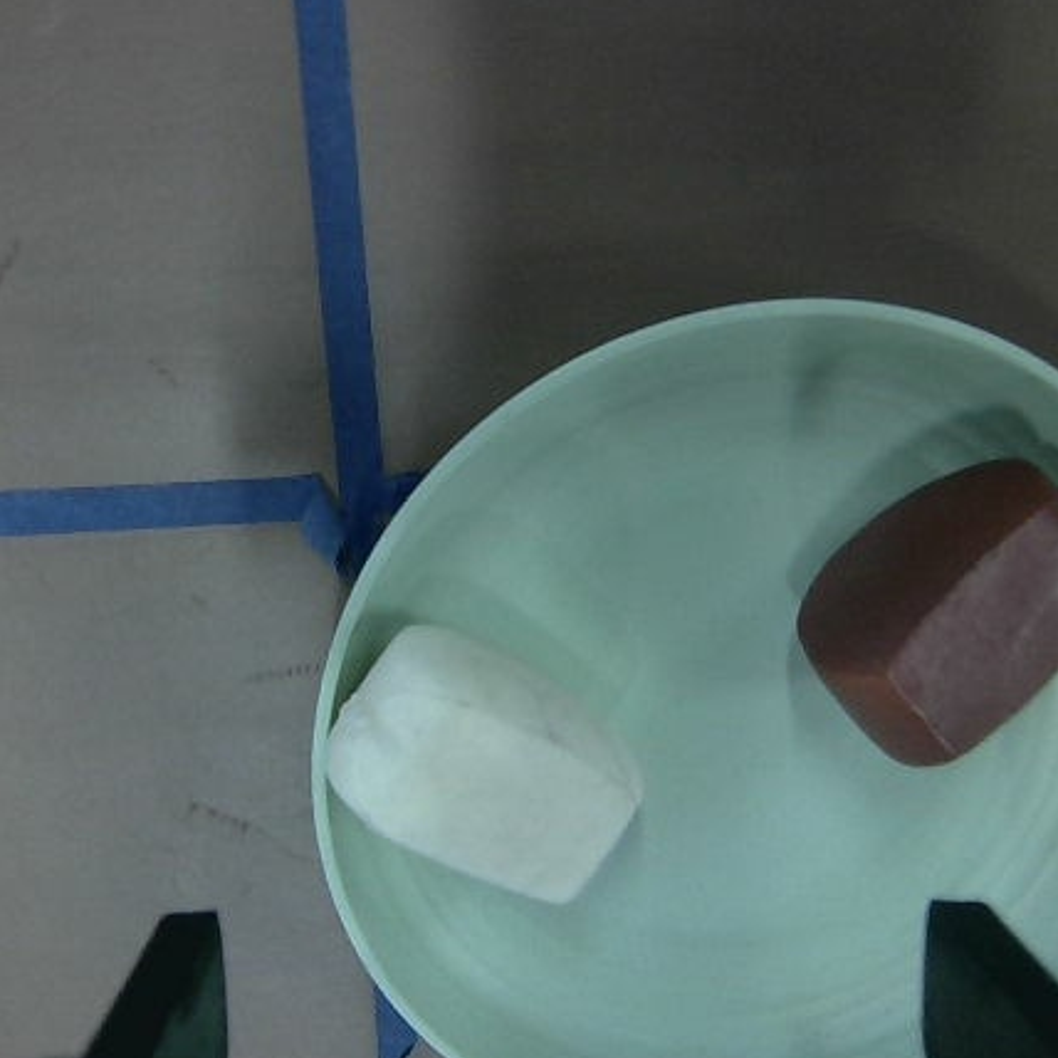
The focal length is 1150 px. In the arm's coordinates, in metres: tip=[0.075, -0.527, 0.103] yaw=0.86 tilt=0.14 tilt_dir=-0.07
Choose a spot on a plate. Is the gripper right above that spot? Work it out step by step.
Plate: at (626, 532)
Going straight down, the gripper lands at: (516, 758)
Error right in the picture: about 0.029 m
Error up in the picture: about 0.034 m
Picture right, in the arm's axes = (cos(yaw), sin(yaw)) = (cos(0.86), sin(0.86)) = (0.652, 0.758)
Picture up, in the arm's axes = (-sin(yaw), cos(yaw)) = (-0.758, 0.652)
Move = error right * picture right + error up * picture up = 0.029 * (0.652, 0.758) + 0.034 * (-0.758, 0.652) = (-0.007, 0.044) m
Target = tip + move = (0.075, -0.527) + (-0.007, 0.044) = (0.068, -0.483) m
Distance to move = sqrt((-0.007)^2 + 0.044^2) = 0.045 m
Lined up (within 0.02 m)? 0.045 >= 0.02, so no
